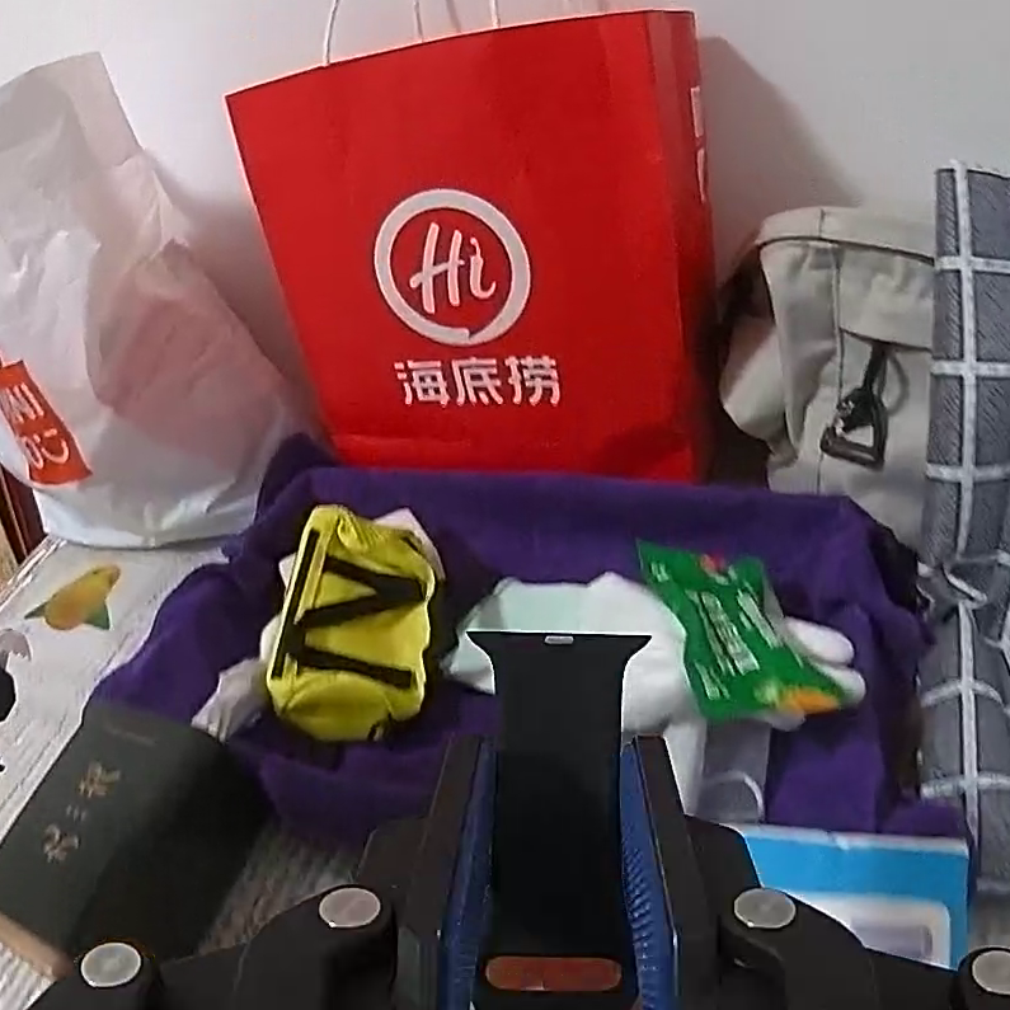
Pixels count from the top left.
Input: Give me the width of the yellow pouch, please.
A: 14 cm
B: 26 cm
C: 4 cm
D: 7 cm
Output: D
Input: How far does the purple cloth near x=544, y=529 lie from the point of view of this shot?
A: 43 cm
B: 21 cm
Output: A
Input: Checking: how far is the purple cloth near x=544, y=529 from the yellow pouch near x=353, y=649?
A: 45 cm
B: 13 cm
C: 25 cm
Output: B
